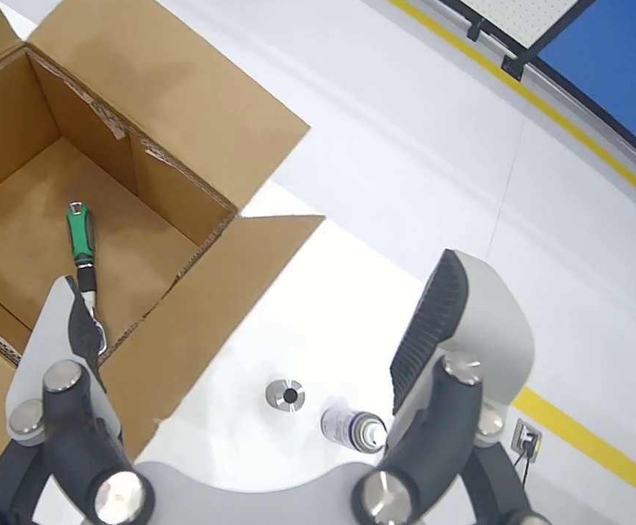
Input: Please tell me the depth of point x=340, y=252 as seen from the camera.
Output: About 0.570 metres.
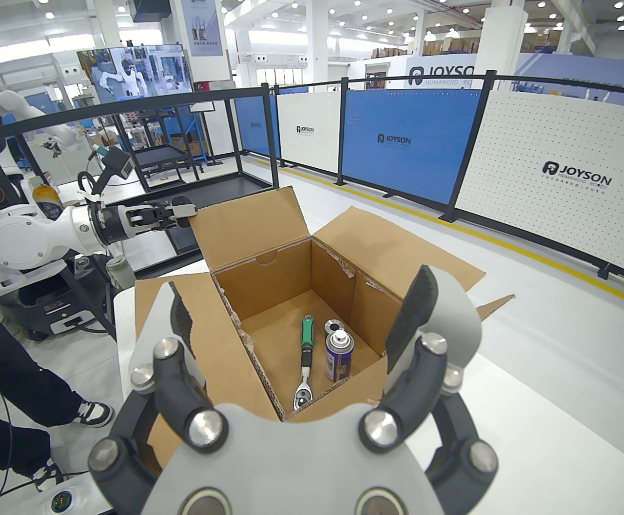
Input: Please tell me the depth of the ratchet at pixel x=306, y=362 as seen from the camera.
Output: About 0.414 metres.
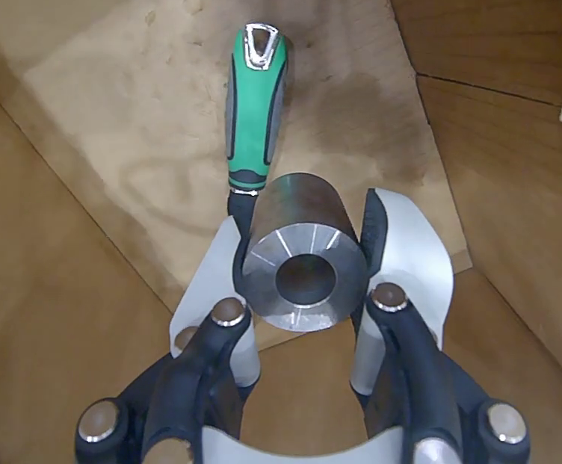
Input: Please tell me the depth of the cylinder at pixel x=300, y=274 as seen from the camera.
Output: About 0.105 metres.
